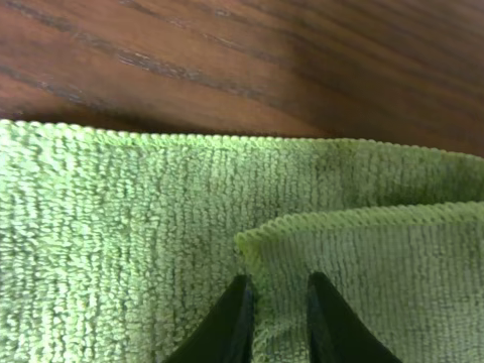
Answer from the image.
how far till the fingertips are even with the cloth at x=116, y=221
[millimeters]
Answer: 6
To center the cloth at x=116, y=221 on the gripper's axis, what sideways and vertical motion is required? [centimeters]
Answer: 4.4 to the left, 2.3 up
